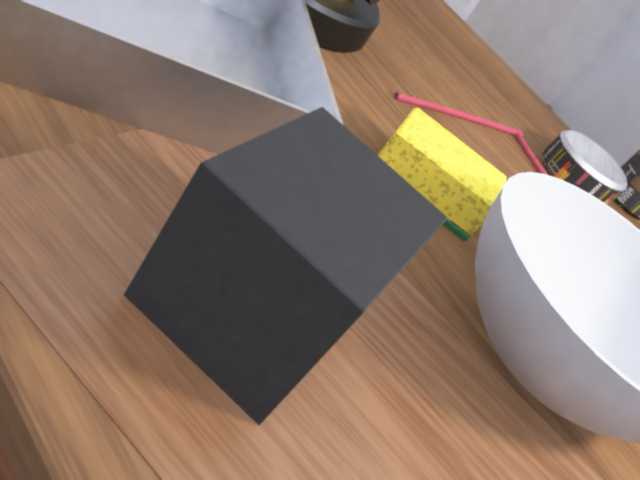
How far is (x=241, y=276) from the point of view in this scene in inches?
11.00

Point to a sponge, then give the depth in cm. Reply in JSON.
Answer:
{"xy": [444, 172], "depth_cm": 49.9}

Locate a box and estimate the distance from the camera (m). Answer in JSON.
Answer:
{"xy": [279, 255], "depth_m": 0.267}

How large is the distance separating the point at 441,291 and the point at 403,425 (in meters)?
0.12

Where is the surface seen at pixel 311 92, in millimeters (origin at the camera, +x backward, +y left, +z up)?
(-474, 6, 99)

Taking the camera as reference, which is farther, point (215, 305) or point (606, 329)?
point (606, 329)

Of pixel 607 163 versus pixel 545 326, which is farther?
pixel 607 163

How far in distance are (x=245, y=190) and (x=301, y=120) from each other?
0.241 ft

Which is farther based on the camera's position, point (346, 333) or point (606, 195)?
point (606, 195)

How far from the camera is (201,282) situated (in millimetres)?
290

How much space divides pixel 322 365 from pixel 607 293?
260 mm

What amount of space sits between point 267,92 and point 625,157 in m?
3.51

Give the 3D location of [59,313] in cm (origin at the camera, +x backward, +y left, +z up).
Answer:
(-29.2, 10.7, -3.0)

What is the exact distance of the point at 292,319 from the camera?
27.6 centimetres

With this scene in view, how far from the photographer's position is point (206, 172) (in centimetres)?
26.9

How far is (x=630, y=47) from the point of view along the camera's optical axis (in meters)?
3.79

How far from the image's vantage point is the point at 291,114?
41.5cm

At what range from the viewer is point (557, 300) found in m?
0.51

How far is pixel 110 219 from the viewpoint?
0.34 metres
